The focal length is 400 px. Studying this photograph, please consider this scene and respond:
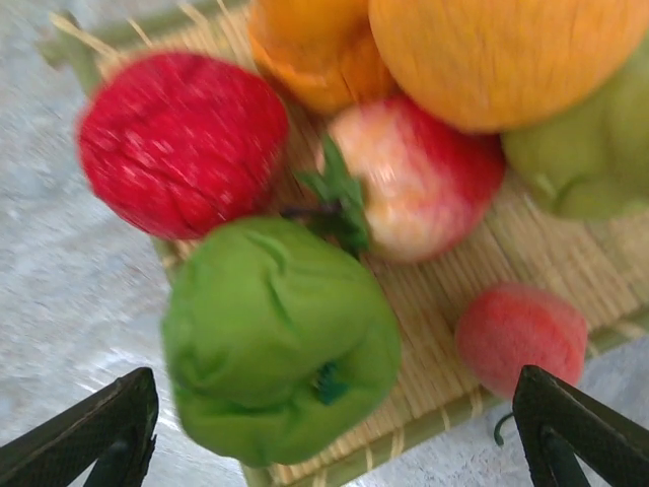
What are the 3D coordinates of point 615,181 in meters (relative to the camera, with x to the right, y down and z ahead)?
(0.081, -0.018, 0.110)

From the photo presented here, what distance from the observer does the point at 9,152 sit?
188mm

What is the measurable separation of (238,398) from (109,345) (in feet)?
0.362

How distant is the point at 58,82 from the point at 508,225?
21.9cm

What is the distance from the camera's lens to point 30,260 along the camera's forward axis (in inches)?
7.09

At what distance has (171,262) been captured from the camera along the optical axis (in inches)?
6.47

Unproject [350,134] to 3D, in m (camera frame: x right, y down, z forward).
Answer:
(0.007, -0.034, 0.123)

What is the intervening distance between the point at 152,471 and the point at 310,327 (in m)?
0.127

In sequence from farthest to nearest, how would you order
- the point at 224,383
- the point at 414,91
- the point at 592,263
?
the point at 592,263 > the point at 414,91 > the point at 224,383

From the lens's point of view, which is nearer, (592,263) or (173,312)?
(173,312)

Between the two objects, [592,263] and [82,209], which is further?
[82,209]

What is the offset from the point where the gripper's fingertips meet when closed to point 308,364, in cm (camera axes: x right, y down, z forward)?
(-0.7, -0.6, -0.1)

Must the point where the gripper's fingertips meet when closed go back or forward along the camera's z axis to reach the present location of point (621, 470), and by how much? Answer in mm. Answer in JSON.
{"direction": "back", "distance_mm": 34}

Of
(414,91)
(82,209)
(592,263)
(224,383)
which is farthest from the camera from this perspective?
(82,209)

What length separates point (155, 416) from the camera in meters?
0.096

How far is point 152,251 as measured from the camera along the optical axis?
178mm

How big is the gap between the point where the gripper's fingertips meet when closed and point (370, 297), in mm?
25

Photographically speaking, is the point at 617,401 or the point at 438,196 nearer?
the point at 438,196

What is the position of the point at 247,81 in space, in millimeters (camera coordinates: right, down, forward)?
(-25, -51, 123)

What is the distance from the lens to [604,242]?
0.158 m

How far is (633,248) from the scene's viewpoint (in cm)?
15.5

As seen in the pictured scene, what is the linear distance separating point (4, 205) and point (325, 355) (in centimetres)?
18.1

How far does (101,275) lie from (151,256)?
24 millimetres

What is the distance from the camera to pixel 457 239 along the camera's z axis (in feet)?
0.427

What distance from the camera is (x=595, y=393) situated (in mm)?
160

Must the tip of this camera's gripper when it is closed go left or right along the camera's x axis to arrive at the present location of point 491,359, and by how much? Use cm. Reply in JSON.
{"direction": "right", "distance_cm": 4.9}

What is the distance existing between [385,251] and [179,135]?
7.1 cm
